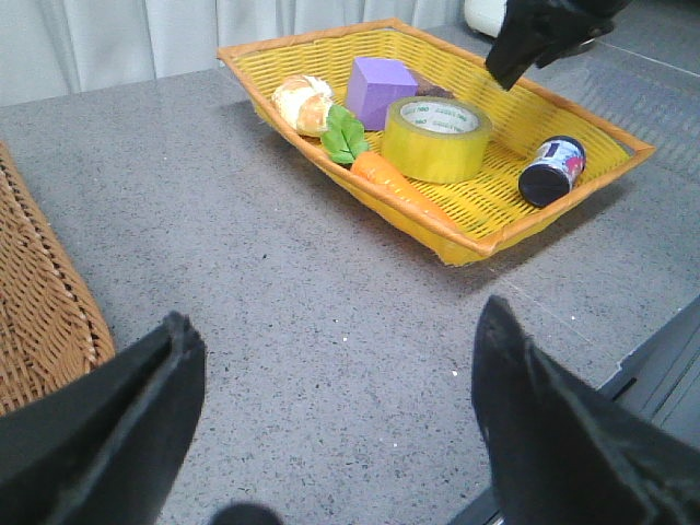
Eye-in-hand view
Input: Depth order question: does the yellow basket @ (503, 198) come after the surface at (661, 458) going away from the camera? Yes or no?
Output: yes
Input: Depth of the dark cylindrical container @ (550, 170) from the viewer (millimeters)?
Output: ~499mm
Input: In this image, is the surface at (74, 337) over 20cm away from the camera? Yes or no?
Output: yes
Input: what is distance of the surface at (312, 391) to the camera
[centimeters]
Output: ~35cm
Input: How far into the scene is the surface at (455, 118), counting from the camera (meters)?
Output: ~0.58m
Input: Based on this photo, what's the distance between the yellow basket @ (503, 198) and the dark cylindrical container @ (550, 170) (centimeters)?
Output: ~6cm
